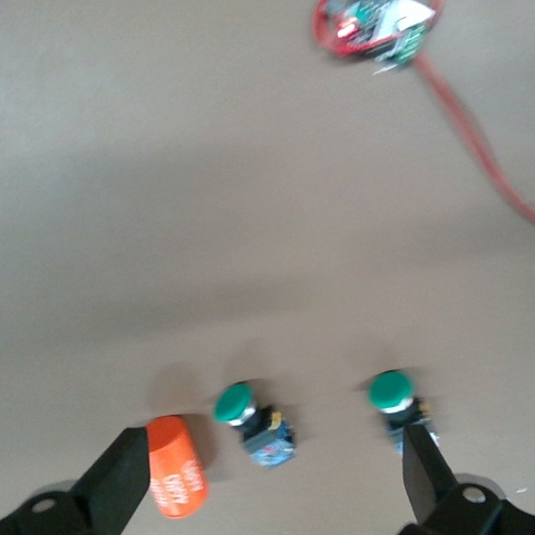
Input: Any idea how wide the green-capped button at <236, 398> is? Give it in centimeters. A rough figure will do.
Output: 4cm
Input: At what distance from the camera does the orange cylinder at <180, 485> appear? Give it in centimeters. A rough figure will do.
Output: 38cm
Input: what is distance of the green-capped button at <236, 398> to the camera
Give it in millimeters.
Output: 371mm
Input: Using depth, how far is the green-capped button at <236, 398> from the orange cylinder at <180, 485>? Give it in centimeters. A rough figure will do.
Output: 10cm
